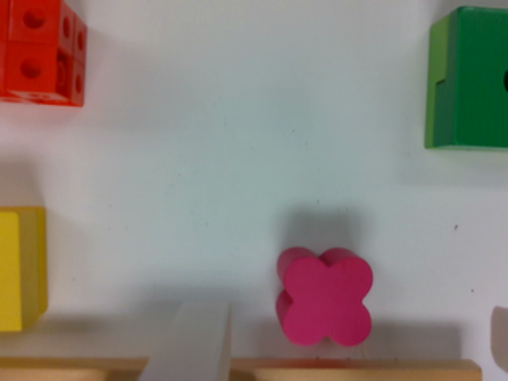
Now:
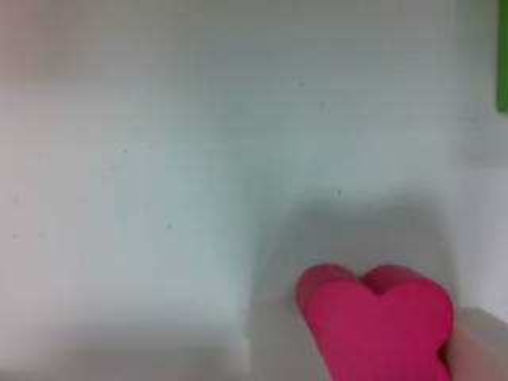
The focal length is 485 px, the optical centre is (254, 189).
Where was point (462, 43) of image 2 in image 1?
[401, 104]
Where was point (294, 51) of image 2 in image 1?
[289, 109]
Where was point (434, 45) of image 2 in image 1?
[382, 105]
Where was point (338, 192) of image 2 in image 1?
[317, 201]
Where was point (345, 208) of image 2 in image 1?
[321, 212]
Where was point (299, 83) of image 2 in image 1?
[292, 130]
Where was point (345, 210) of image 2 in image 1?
[321, 213]
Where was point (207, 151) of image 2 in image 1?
[231, 174]
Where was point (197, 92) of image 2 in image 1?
[226, 136]
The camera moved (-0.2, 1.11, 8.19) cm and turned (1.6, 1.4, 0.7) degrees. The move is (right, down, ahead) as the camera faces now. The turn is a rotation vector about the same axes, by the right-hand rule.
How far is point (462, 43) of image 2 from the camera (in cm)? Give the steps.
Match in image 1: (401, 104)
Lens distortion: small
Without the rotation = (401, 104) rotated by (-1.6, -1.4, -0.7) degrees = (387, 117)
Parallax in x = 387 − 462 = -75 px
Pixels from centre = 387 − 254 = 133 px
Depth = (focal length × move right − pixels from centre × move ahead) / parallax = (485 × (-0.2) − 133 × 8.19) / (-75) = (-97 − 1089.27) / (-75) = -1186.27 / (-75) = 15.8 cm
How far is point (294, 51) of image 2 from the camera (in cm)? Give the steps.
Match in image 1: (289, 109)
Lens distortion: small
Without the rotation = (289, 109) rotated by (-1.6, -1.4, -0.7) degrees = (276, 123)
Parallax in y = 123 − 51 = 72 px
Pixels from centre = 123 − 189 = -66 px
Depth = (focal length × move down − pixels from centre × move ahead) / parallax = (485 × 1.11 − (-66) × 8.19) / 72 = (538.35 − (-540.54)) / 72 = 1078.89 / 72 = 15.0 cm
